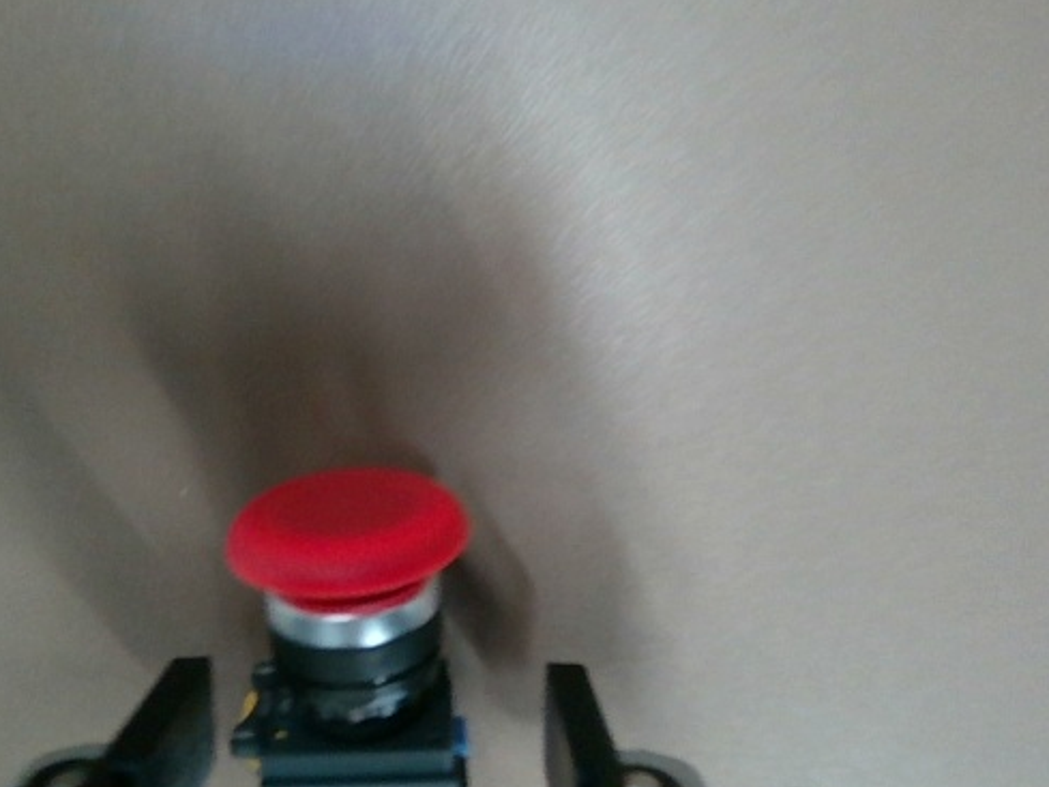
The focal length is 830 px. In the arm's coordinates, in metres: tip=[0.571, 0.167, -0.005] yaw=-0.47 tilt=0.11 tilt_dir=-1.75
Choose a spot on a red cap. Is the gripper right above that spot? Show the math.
Red cap: at (335, 539)
Where the gripper would land: (384, 704)
Gap right in the image ≈ -0.006 m
Gap up in the image ≈ 0.045 m
Image right, in the arm's axes = (cos(yaw), sin(yaw)) = (cos(-0.47), sin(-0.47)) = (0.892, -0.453)
Image up, in the arm's axes = (-sin(yaw), cos(yaw)) = (0.453, 0.892)
Move = gap right × image right + gap up × image up = -0.006 × (0.892, -0.453) + 0.045 × (0.453, 0.892) = (0.015, 0.043) m
New position = tip + move = (0.571, 0.167) + (0.015, 0.043) = (0.586, 0.210) m
Distance to move = √(0.015² + 0.043²) = 0.046 m
Lined up (within 0.02 m)? 0.046 ≥ 0.02, so no
